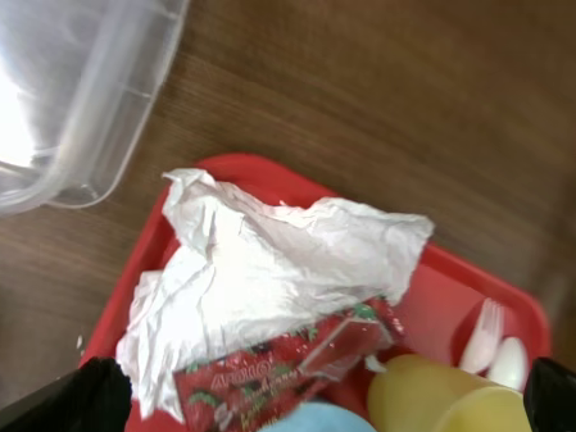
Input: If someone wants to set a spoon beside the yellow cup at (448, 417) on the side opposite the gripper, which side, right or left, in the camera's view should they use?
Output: right
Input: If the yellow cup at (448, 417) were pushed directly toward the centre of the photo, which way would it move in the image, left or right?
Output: left
